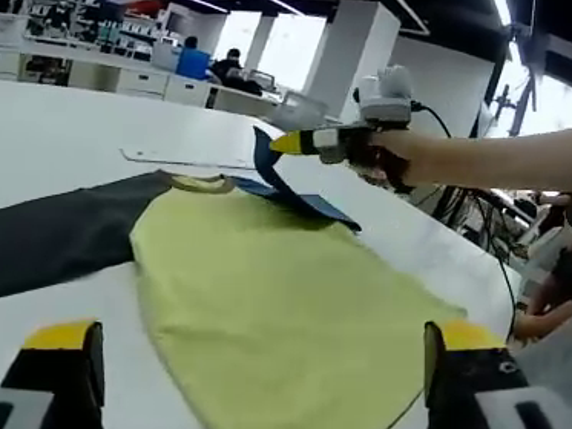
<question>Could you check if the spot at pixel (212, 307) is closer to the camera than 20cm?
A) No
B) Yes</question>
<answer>A)</answer>
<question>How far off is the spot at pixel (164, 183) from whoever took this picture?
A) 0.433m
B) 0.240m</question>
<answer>A)</answer>
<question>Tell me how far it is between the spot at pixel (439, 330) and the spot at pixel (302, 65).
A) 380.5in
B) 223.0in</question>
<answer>B)</answer>
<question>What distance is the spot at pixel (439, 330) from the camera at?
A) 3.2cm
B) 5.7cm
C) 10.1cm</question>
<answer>C)</answer>
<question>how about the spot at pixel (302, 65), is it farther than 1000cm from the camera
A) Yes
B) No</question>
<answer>B)</answer>
